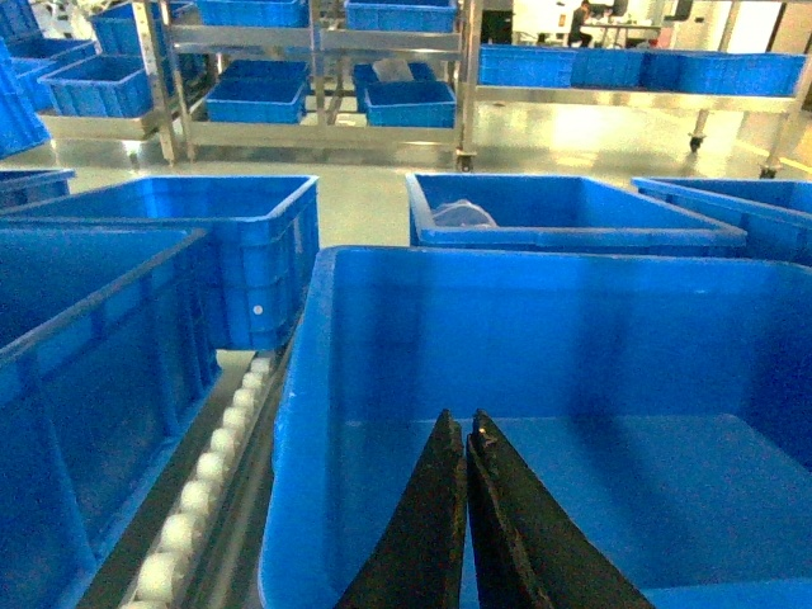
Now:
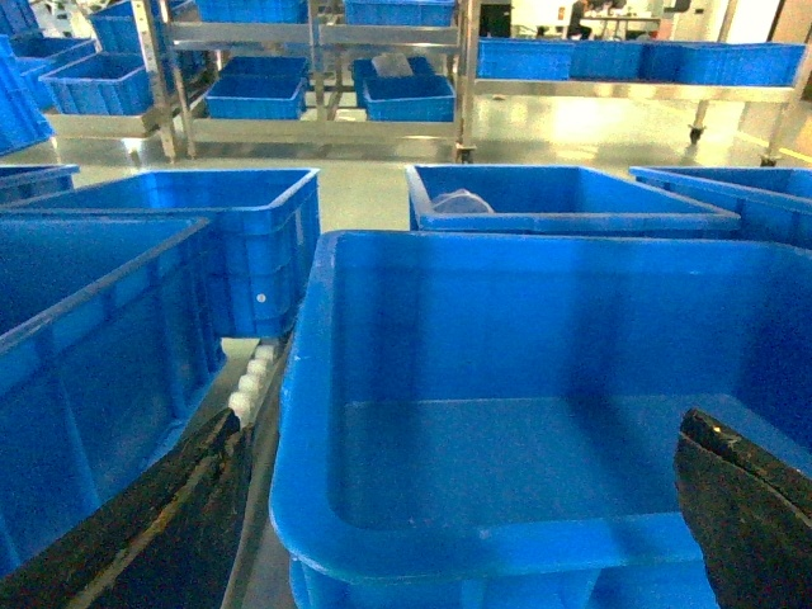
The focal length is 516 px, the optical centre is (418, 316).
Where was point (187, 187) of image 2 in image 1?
[184, 193]
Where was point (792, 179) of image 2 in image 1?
[795, 192]
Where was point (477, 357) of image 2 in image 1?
[478, 376]
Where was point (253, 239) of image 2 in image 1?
[250, 250]
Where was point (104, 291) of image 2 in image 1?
[94, 308]
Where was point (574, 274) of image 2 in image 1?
[578, 293]
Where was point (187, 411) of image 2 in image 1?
[179, 429]
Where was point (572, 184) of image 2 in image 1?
[575, 196]
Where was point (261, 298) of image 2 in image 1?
[258, 310]
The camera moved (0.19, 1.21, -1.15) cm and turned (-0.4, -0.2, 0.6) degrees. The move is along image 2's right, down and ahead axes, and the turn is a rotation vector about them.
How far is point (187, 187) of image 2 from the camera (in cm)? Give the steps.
In image 1: (184, 193)
Lens distortion: small
Corrected for the turn = (184, 193) rotated by (0.4, 0.2, -0.6) degrees = (184, 192)
Shift in y = 192 − 187 = 5 px, too small to triangulate
Depth ≈ 94.1 cm
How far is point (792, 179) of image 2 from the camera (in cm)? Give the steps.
In image 1: (795, 192)
Lens distortion: small
Corrected for the turn = (795, 192) rotated by (0.4, 0.2, -0.6) degrees = (797, 184)
Shift in x = 797 − 792 = 5 px, too small to triangulate
Depth ≈ 100.7 cm
